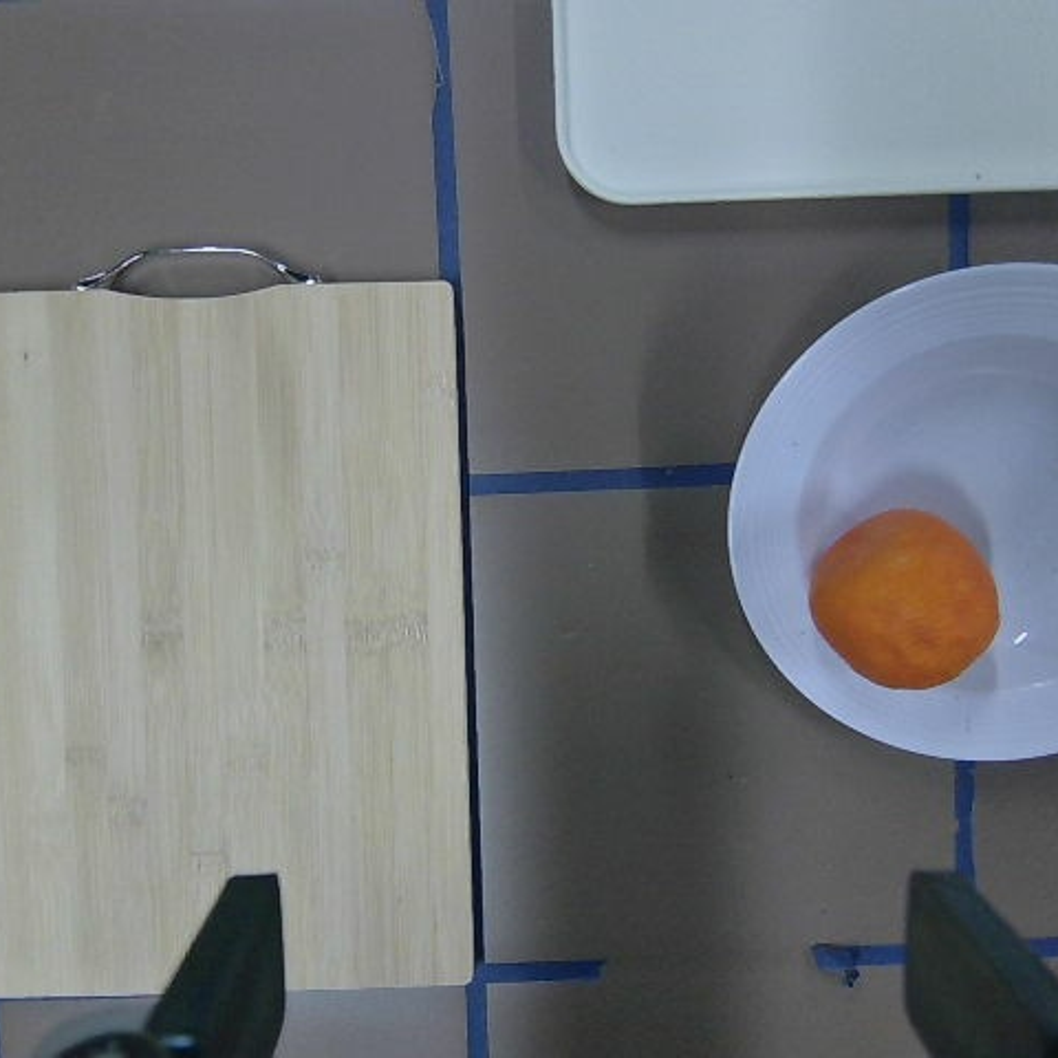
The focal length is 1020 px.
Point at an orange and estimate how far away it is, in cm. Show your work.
Pixel: (904, 600)
Endpoints: (841, 535), (969, 663)
Size in pixels = √((969 − 841)² + (663 − 535)²) = 181 px
Real size ≈ 7.6 cm
Depth = focal length × real size ÷ size in pixels = 1020 × 7.6 ÷ 181 = 42.8 cm
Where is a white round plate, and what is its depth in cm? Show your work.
Pixel: (1021, 402)
Endpoints: (966, 270), (966, 759)
Size in pixels = 759 − 270 = 489 px
Real size ≈ 22.1 cm
Depth = focal length × real size ÷ size in pixels = 1020 × 22.1 ÷ 489 = 46.1 cm
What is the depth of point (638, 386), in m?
0.48
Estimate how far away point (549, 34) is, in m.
0.47
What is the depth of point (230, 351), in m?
0.47
